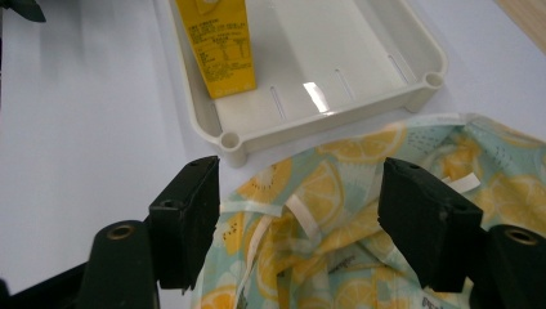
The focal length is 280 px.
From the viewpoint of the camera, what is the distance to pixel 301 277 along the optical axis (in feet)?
0.502

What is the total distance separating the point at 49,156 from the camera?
0.233 meters

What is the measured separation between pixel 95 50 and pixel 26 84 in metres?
0.069

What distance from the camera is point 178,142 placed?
23.7cm

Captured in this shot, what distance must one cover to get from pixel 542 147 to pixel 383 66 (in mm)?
137

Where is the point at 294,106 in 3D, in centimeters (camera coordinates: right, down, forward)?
(1.9, -4.2, 24.6)

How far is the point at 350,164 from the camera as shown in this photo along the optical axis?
0.158m

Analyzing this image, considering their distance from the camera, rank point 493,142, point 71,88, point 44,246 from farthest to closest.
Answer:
point 71,88, point 44,246, point 493,142

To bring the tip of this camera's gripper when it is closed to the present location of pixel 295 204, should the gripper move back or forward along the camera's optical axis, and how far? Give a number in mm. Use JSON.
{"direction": "forward", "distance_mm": 32}

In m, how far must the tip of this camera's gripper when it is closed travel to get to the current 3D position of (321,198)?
0.041

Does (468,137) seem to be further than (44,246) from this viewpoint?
No

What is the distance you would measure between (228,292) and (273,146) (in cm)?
11.2

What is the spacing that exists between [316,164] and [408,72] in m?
0.161

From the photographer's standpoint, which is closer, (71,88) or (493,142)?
(493,142)

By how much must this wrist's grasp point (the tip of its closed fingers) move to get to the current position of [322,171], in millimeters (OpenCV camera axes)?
(19, 3, 41)

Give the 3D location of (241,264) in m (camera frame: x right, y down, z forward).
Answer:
(-0.021, 0.075, 0.189)

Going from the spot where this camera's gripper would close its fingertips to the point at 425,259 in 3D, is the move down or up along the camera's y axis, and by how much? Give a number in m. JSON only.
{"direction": "down", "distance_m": 0.021}

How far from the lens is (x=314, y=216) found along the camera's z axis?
0.473 feet

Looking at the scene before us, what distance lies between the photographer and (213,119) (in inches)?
9.49

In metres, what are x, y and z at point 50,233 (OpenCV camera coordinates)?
(-0.166, 0.059, 0.208)

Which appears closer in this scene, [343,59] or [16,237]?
[16,237]

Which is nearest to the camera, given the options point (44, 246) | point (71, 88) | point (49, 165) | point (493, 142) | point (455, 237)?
point (455, 237)

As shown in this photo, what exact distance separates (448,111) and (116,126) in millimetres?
295

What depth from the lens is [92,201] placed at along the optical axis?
21.8 centimetres

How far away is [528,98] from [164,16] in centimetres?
36.6

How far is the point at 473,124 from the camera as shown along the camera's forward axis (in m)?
0.161

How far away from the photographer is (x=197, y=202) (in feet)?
0.250
